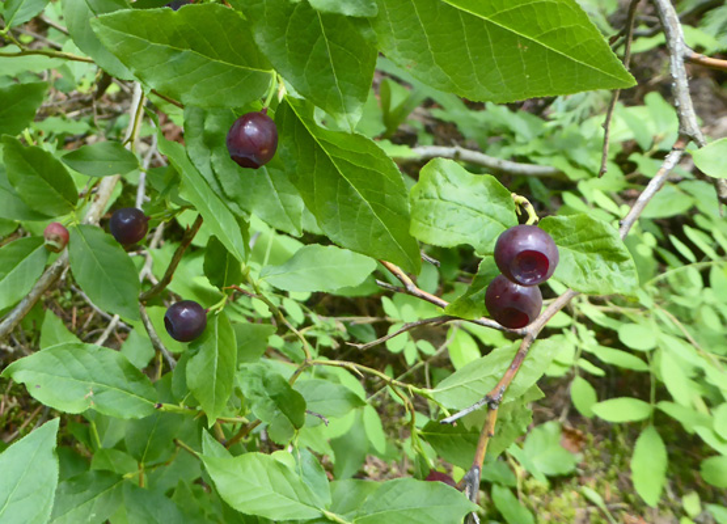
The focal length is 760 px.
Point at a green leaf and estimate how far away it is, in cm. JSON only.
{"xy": [189, 53], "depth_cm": 10.6}
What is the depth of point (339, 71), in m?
0.098
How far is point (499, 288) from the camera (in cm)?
11.7
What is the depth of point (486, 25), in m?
0.092
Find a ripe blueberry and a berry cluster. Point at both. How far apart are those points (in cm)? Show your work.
Ripe blueberry: at (525, 254), depth ≈ 10.8 cm
Berry cluster: at (520, 275), depth ≈ 10.9 cm
Difference in the image plane ≈ 0.3 cm
Depth difference = 10.9 - 10.8 = 0.1 cm
Distance = √(difference in the image plane² + depth difference²) = √(0.3² + 0.1²) = 0.3 cm
